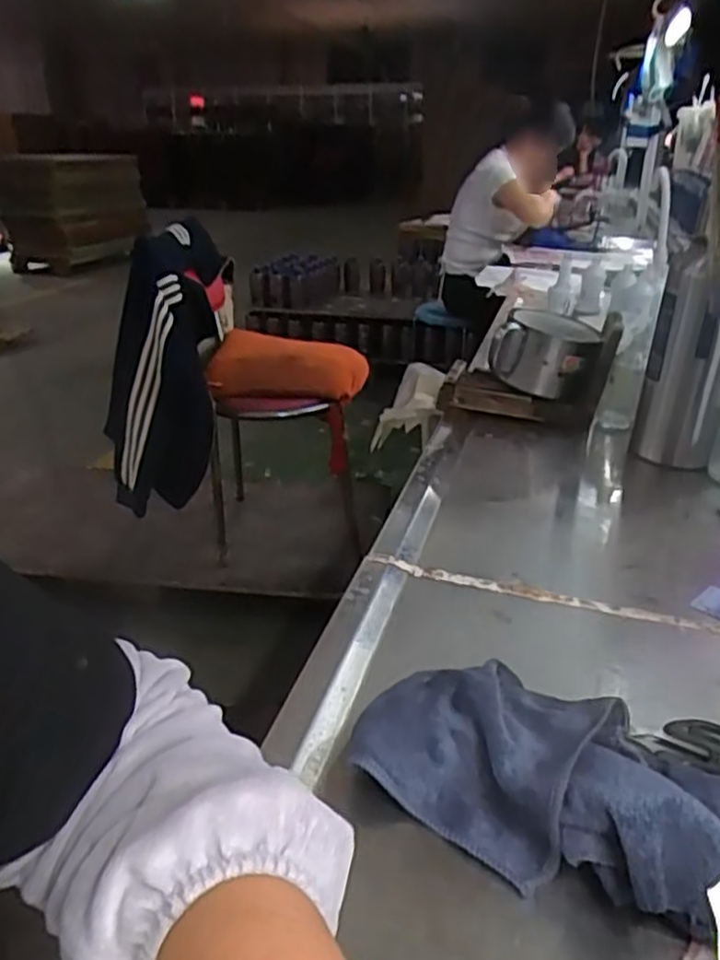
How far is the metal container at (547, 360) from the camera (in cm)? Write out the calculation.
Edge pixels: (490, 344), (596, 363)
Physical size ≈ 15.3 cm
Size in the image = sqrt((596 - 490)^2 + (363 - 344)^2) = 108 px
Focal length ≈ 730 px
Distance from the camera = focal length * physical size / size in the image = 730 * 15.3 / 108 = 103.4 cm
